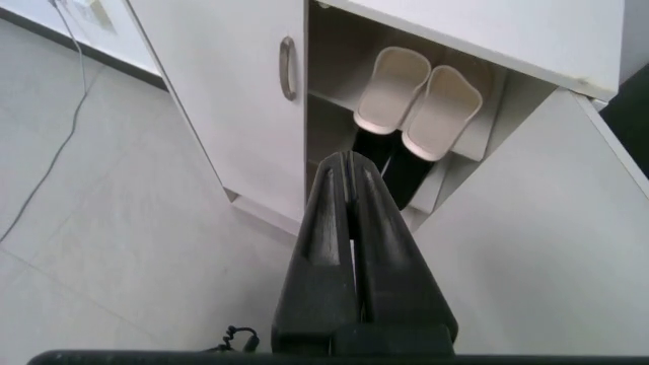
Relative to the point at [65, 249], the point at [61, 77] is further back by 26.2 centimetres.
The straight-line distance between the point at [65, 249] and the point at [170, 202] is 36.4 centimetres.
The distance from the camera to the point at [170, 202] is 112.9 centimetres.
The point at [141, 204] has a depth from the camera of 112.8 centimetres.
